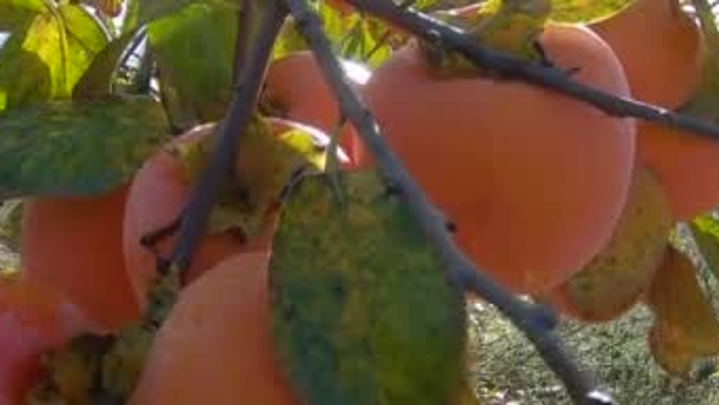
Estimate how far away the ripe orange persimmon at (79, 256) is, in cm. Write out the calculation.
Edge pixels: (117, 190), (117, 329)
True size ≈ 5.5 cm
Apparent size = 329 − 190 = 139 px
Focal length ≈ 1250 px
Distance from the camera = focal length × true size ÷ apparent size = 1250 × 5.5 ÷ 139 = 49.5 cm
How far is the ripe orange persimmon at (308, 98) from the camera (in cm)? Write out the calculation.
Edge pixels: (260, 92), (358, 144)
True size ≈ 4.6 cm
Apparent size = √((358 − 260)² + (144 − 92)²) = 111 px
Distance from the camera = focal length × true size ÷ apparent size = 1250 × 4.6 ÷ 111 = 51.8 cm
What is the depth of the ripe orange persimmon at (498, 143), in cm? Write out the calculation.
Edge pixels: (361, 91), (630, 91)
True size ≈ 9.0 cm
Apparent size = 630 − 361 = 269 px
Distance from the camera = focal length × true size ÷ apparent size = 1250 × 9.0 ÷ 269 = 41.8 cm
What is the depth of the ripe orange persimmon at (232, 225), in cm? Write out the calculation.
Edge pixels: (122, 234), (330, 139)
True size ≈ 7.9 cm
Apparent size = √((330 − 122)² + (234 − 139)²) = 229 px
Distance from the camera = focal length × true size ÷ apparent size = 1250 × 7.9 ÷ 229 = 43.1 cm
